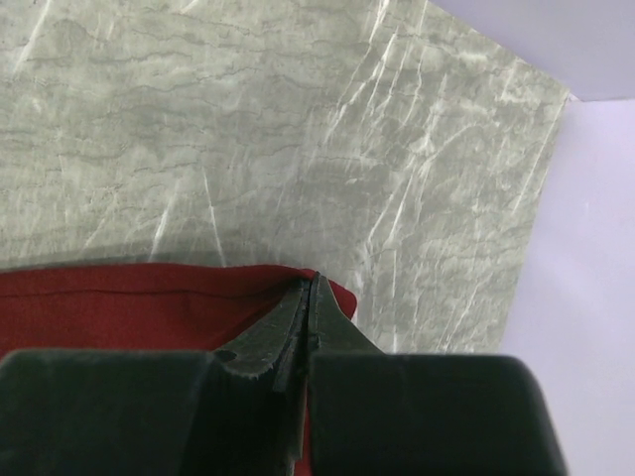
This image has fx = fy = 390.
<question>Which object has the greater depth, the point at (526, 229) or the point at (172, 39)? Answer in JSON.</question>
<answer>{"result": "point at (526, 229)"}</answer>
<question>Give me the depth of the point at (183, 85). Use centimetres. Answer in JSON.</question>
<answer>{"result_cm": 12.9}</answer>
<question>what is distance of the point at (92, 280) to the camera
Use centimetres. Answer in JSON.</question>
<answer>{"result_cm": 12.6}</answer>
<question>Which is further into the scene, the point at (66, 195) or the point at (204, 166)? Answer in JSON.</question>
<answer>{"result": "point at (204, 166)"}</answer>
